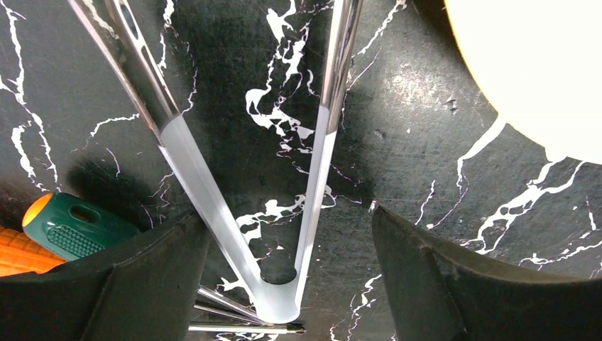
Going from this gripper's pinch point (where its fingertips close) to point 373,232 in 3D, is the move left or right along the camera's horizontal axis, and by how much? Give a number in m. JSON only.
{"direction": "right", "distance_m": 0.040}

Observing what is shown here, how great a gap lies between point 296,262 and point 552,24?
0.496 ft

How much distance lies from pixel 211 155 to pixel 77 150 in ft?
0.19

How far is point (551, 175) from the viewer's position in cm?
14.6

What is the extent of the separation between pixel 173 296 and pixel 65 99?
87 millimetres

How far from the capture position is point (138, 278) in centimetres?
8.0

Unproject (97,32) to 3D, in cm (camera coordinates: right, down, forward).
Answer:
(-6.2, -4.4, 9.5)

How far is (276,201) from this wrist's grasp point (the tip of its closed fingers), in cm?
0.8

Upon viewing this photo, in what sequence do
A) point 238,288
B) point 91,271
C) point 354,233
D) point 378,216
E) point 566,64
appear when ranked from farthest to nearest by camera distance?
point 238,288
point 354,233
point 378,216
point 566,64
point 91,271

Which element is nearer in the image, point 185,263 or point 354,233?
point 185,263

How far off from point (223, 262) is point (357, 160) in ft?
0.33

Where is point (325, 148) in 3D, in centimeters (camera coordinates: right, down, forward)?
(1.2, -1.0, 12.7)

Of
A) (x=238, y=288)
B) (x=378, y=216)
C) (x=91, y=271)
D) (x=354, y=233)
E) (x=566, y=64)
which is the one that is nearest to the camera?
(x=91, y=271)

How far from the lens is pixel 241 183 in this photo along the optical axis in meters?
0.14

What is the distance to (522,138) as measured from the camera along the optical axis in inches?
5.24

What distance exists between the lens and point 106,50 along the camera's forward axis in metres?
0.10

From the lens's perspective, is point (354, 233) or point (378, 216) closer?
point (378, 216)

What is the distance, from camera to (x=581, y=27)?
0.321ft

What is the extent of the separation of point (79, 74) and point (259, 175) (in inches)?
3.12

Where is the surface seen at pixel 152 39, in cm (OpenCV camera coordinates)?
(-5.0, -4.6, 10.6)

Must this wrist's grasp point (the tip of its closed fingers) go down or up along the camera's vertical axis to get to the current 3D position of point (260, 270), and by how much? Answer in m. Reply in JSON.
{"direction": "down", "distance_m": 0.041}

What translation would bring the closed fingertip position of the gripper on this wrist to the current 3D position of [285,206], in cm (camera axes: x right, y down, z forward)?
(-0.2, -0.1, 0.5)

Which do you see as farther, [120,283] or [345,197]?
[345,197]

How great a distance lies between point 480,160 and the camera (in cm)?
14.0

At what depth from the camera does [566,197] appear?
0.15 meters

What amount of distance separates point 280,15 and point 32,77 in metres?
0.10

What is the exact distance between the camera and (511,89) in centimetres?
9.2
